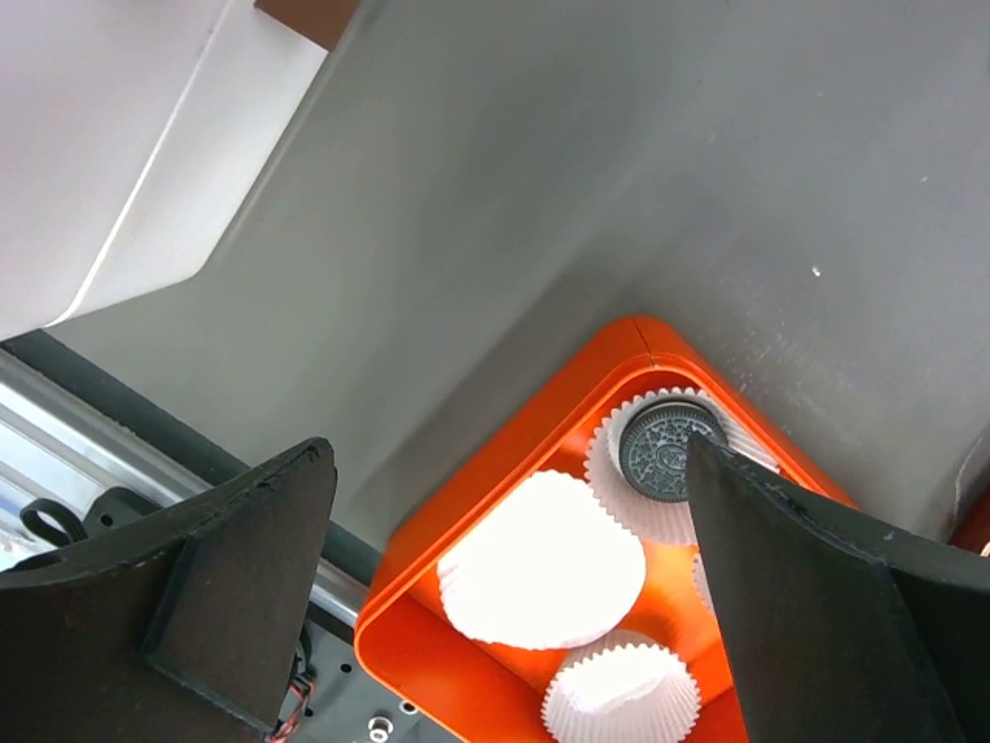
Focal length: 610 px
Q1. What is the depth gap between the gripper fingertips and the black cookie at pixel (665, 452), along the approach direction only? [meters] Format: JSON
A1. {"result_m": 0.058}

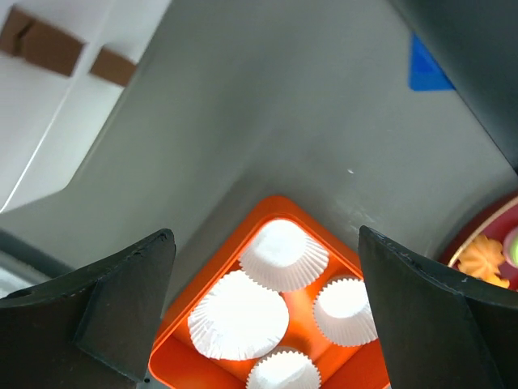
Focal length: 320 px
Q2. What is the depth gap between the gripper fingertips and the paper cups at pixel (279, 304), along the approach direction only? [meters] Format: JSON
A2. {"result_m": 0.032}

